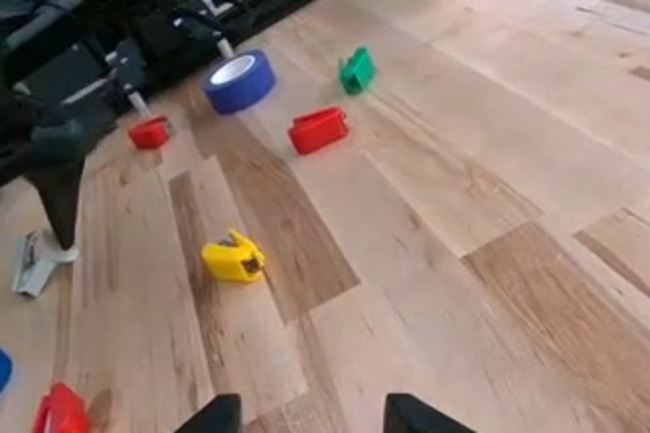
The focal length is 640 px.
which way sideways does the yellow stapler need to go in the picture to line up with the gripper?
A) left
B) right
B) right
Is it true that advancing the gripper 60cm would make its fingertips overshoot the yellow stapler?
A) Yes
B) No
A) Yes
